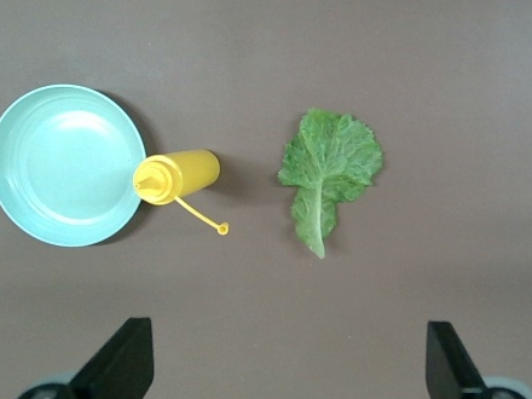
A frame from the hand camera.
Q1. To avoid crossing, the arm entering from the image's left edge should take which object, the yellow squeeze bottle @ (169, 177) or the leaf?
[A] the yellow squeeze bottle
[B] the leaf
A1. [A]

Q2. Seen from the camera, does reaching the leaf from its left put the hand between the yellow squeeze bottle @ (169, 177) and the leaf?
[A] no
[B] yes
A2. [B]

